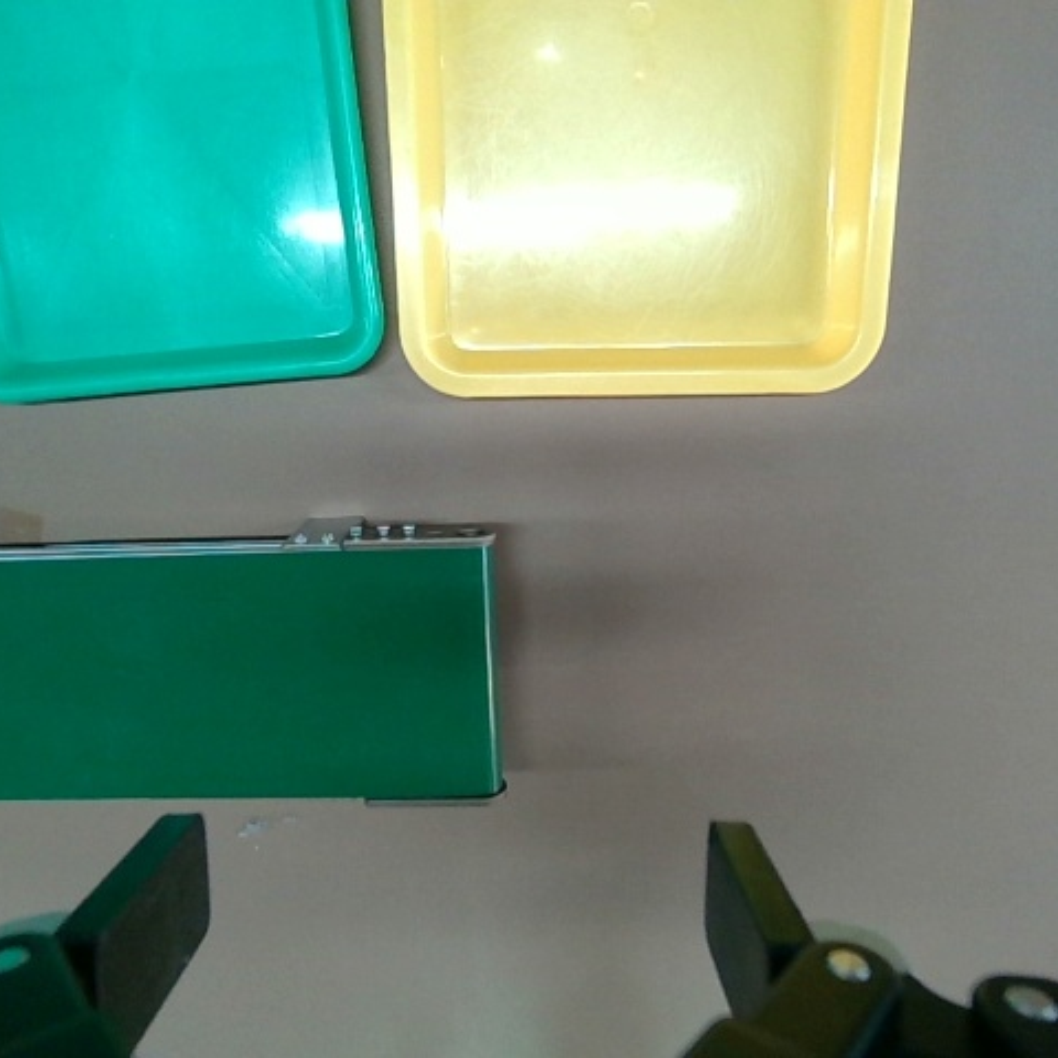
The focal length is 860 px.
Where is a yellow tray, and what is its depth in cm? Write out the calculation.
Position in the image: (644, 188)
Edge pixels: (395, 198), (893, 198)
Size in the image = 893 - 395 = 498 px
Real size: about 26.4 cm
Depth = focal length * real size / size in the image = 860 * 26.4 / 498 = 45.6 cm
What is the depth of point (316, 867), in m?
0.591
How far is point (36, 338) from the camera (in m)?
0.505
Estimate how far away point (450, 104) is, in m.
0.464
